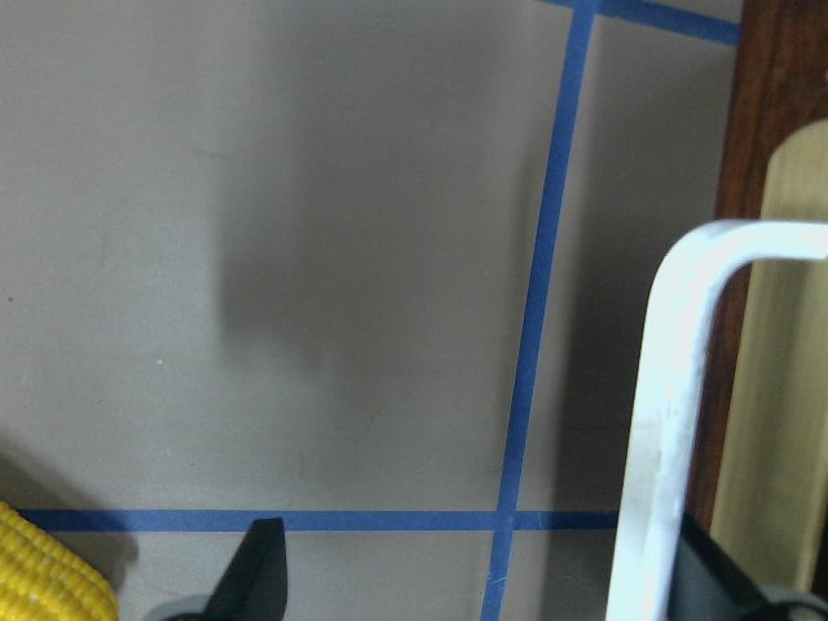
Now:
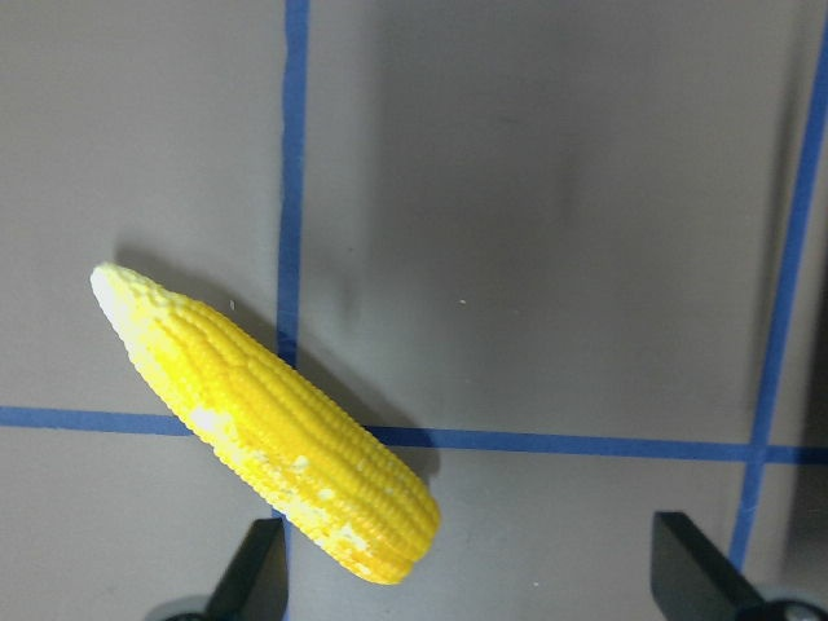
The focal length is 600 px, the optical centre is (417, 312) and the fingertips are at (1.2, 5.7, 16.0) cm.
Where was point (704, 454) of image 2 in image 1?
[448, 524]
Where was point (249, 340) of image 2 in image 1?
out of view
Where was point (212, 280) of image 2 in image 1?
out of view
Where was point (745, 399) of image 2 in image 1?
[491, 463]
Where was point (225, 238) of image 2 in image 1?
out of view
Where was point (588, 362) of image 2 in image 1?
[315, 429]
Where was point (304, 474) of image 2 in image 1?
out of view
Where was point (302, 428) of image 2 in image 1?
out of view
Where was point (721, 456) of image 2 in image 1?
[466, 525]
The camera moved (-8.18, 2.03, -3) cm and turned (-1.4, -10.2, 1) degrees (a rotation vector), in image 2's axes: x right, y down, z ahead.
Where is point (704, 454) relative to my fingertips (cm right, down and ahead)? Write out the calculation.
Match in image 1: (448, 524)
Lens distortion: small
Corrected for the turn = (448, 524) rotated by (1.4, 10.2, -1) degrees = (560, 511)
Shift in x = 560 - 704 = -144 px
Pixels from centre = 560 - 417 = 143 px
Depth = (focal length · move right - pixels from centre · move ahead) / shift = (600 · (-8.18) - 143 · (-3)) / (-144) = (-4908 - (-429)) / (-144) = -4479 / (-144) = 31.1 cm
Right of the camera = (x - centre x) · depth / focal length = (704 - 417) · 31.1 / 600 = 14.9 cm
Down from the camera = (y - centre y) · depth / focal length = (454 - 312) · 31.1 / 600 = 7.4 cm
From the fingertips = (right, down, depth) - fingertips = (14.9, 7.4, 31.1) - (1.2, 5.7, 16.0) = (13.7, 1.7, 15.1) cm
Between the fingers? no
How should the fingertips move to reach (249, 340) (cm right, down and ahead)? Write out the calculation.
Match in image 1: out of view, so can't triangulate
Depth by eye ≈ 26.0 cm
Right of the camera = (x - centre x) · depth / focal length = (249 - 417) · 26.0 / 600 = -7.3 cm
Down from the camera = (y - centre y) · depth / focal length = (340 - 312) · 26.0 / 600 = 1.2 cm
From the fingertips = (right, down, depth) - fingertips = (-7.3, 1.2, 26.0) - (1.2, 5.7, 16.0) = (-8.5, -4.5, 10.0) cm
Between the fingers? no
